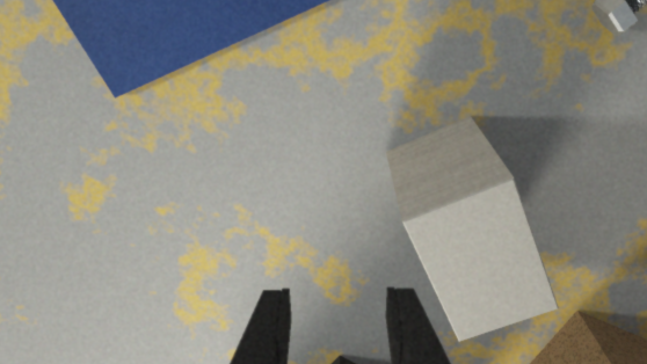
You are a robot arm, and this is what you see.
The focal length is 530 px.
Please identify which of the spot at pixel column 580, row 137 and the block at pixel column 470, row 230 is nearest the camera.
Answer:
block at pixel column 470, row 230
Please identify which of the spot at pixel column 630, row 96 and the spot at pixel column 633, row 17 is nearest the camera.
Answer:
spot at pixel column 633, row 17
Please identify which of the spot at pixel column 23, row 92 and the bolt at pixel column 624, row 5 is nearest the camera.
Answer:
bolt at pixel column 624, row 5
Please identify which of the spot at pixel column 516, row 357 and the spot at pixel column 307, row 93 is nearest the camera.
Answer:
spot at pixel column 307, row 93
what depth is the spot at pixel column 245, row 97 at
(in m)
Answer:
0.222
